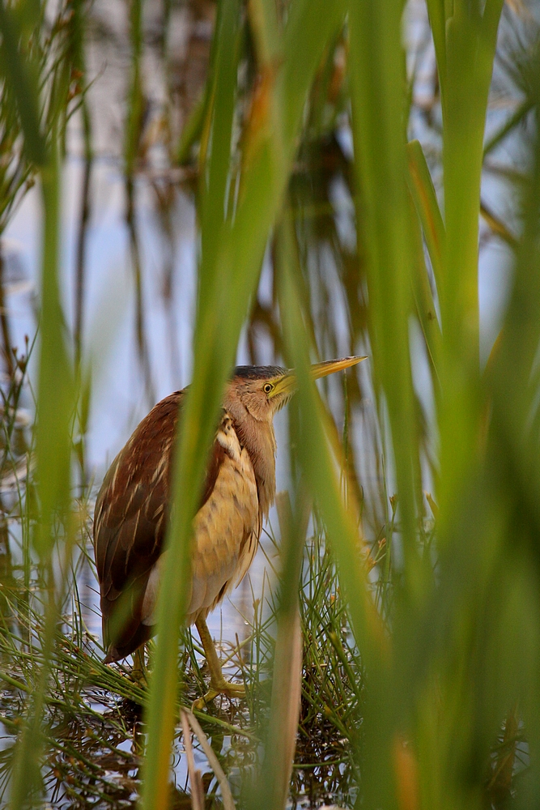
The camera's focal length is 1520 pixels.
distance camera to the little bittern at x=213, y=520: 100.4 cm
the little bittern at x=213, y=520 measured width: 10.8 cm
